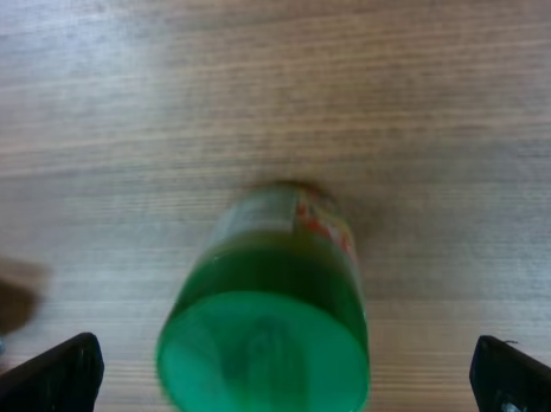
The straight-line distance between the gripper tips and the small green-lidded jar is 9 millimetres.
